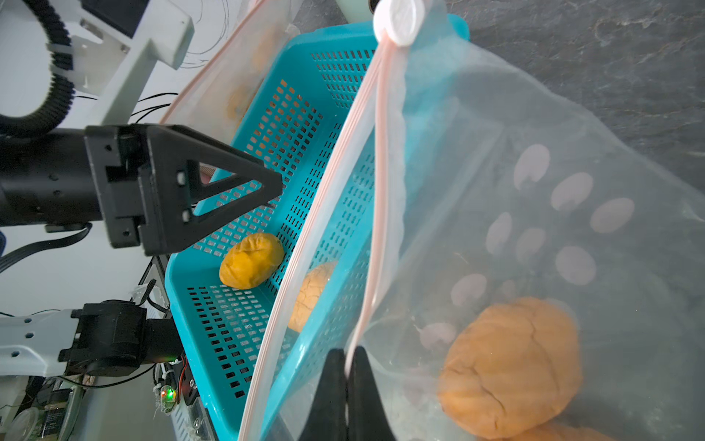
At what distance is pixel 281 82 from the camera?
0.334 m

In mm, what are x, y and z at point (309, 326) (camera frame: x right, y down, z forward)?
(-26, 72, 178)

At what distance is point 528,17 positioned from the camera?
0.261 meters

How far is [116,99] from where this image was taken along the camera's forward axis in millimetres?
143

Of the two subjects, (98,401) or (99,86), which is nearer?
(99,86)

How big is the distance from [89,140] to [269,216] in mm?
262

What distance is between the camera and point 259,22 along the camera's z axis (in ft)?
1.014

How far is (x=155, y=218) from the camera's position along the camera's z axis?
0.138m

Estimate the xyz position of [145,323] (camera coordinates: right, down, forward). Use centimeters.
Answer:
(-31.1, 15.0, 38.2)

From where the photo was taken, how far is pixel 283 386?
6.93 inches

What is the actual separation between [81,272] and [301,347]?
2.276 ft

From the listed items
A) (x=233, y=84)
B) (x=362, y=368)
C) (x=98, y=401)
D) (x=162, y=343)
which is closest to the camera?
(x=362, y=368)

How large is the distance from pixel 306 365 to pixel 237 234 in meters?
0.243

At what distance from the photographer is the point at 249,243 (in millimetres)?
328

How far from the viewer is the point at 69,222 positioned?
0.153 metres

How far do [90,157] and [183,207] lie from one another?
0.155 ft

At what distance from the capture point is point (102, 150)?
13.0 cm

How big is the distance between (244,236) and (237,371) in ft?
0.607

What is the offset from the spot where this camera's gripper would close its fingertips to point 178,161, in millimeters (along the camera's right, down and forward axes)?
(-95, -81, 43)

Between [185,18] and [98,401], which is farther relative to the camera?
[98,401]

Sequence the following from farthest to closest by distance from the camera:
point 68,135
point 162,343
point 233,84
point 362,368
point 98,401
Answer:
point 98,401 > point 162,343 > point 233,84 > point 68,135 > point 362,368

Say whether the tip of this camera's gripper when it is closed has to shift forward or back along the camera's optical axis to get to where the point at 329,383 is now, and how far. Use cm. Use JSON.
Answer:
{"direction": "back", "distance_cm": 2.1}

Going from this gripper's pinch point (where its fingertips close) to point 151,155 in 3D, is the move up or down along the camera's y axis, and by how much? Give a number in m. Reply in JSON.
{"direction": "up", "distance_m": 0.082}

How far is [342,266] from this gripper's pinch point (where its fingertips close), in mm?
80

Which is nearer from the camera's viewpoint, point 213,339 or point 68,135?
point 68,135

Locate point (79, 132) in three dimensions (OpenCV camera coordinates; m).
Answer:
(-0.161, -0.049, 0.148)

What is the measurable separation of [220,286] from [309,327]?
0.220m
